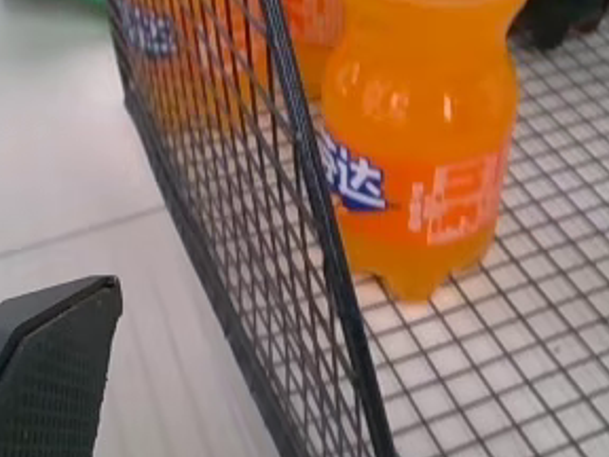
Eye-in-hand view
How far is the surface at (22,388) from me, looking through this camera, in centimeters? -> Roughly 7.6 centimeters from the viewpoint.
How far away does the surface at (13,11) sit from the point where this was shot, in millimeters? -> 429 millimeters from the camera.
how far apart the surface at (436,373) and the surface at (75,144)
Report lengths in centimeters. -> Estimated: 18.0 centimeters.
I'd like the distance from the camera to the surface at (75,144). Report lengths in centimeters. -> Its depth is about 35.1 centimeters.
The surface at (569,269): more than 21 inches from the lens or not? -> No.
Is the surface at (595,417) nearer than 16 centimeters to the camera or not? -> No.
